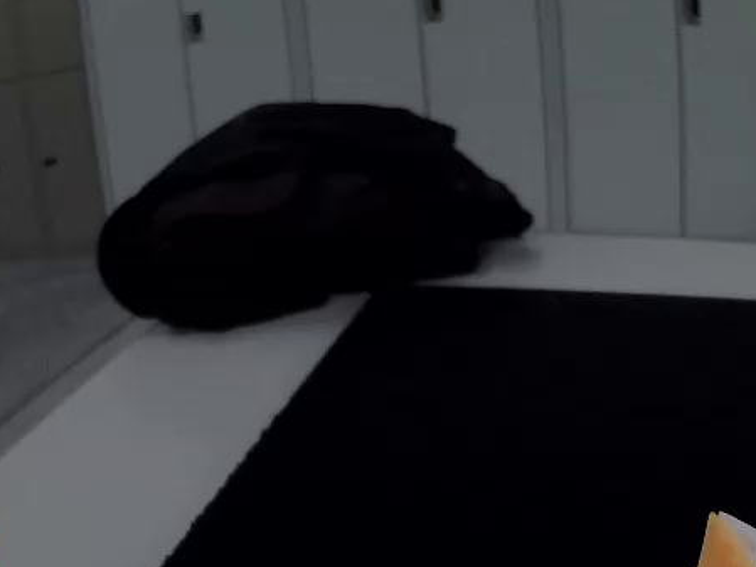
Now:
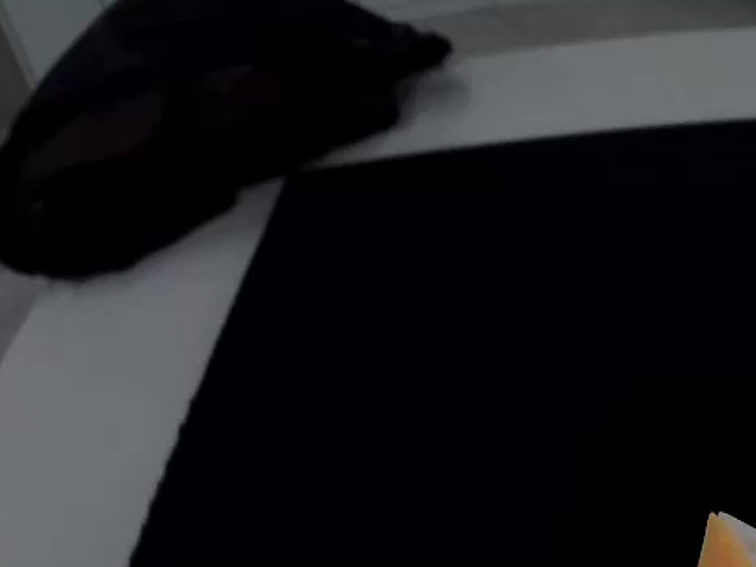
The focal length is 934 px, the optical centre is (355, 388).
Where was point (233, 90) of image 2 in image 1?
[350, 197]
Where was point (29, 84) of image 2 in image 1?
[107, 215]
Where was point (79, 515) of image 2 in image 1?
[155, 480]
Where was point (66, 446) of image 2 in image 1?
[150, 435]
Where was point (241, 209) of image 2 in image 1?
[331, 307]
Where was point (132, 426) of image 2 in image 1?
[213, 430]
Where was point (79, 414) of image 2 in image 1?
[166, 416]
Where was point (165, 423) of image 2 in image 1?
[245, 432]
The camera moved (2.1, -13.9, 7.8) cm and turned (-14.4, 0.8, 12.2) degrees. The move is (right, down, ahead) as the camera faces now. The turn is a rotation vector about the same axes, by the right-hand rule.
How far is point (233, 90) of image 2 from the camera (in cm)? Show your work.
Match in image 1: (350, 197)
Lens distortion: too large to triangulate
Depth by eye: about 70.8 cm
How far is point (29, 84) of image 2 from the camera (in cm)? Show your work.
Match in image 1: (107, 215)
Lens distortion: too large to triangulate
Depth by eye: about 360.8 cm
